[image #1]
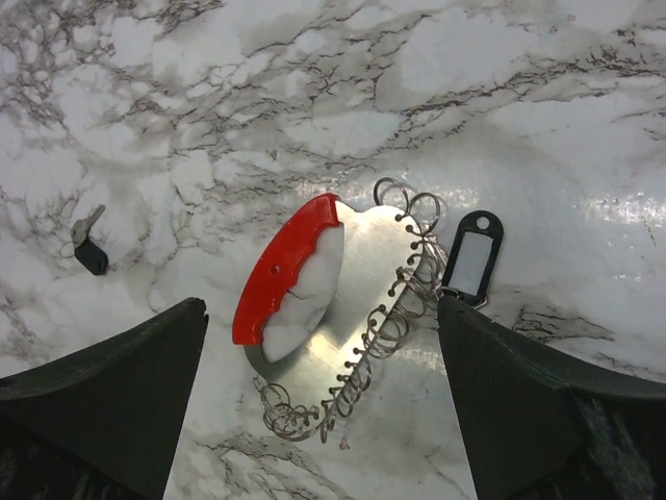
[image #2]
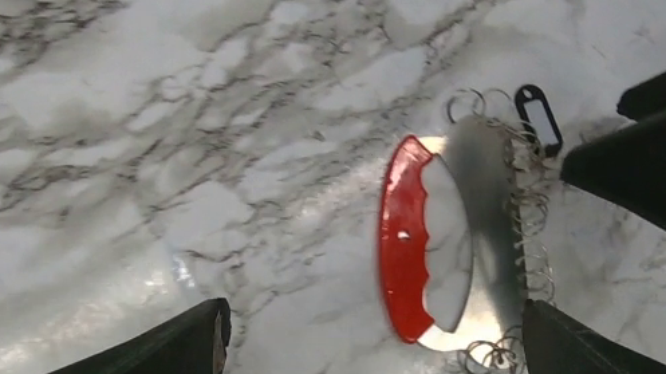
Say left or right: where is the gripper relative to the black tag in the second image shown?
Left
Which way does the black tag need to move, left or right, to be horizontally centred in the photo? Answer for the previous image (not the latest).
Left
